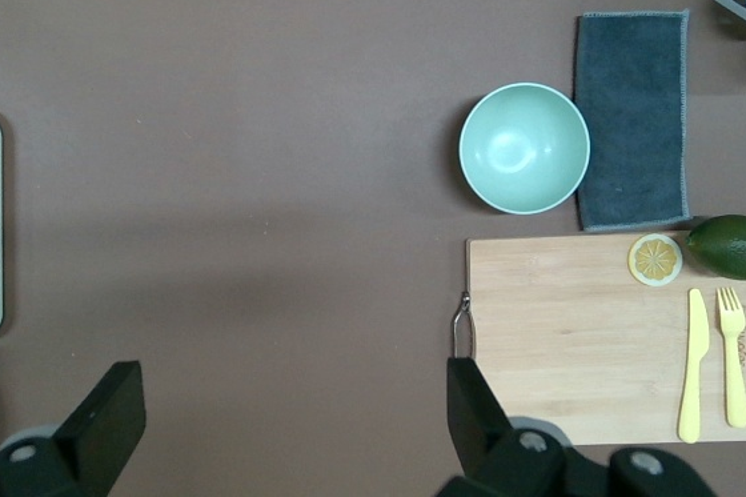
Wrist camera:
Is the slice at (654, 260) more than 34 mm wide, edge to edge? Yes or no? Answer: Yes
